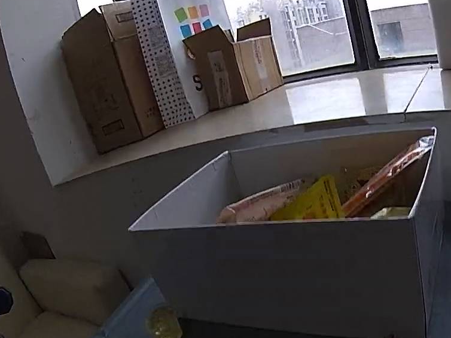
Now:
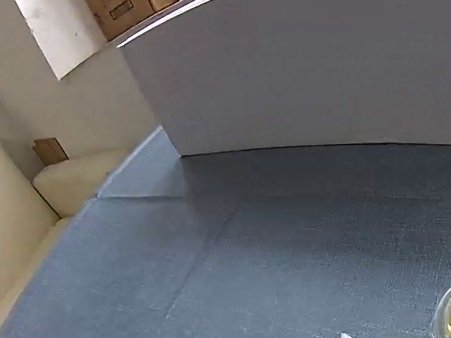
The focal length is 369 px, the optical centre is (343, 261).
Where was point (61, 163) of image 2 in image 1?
[48, 261]
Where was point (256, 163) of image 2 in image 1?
out of view
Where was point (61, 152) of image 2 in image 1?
[48, 250]
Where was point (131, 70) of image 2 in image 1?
[135, 248]
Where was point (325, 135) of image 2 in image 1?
[282, 325]
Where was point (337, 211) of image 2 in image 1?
out of view
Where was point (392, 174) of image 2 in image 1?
out of view
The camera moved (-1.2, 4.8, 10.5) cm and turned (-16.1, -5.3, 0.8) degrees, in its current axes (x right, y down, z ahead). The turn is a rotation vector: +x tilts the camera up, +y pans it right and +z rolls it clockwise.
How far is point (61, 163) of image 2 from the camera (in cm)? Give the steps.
In image 1: (48, 261)
Lens distortion: too large to triangulate
Depth ≈ 89.9 cm
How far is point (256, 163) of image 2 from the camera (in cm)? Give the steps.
In image 1: out of view, so can't triangulate
Depth ≈ 25.2 cm
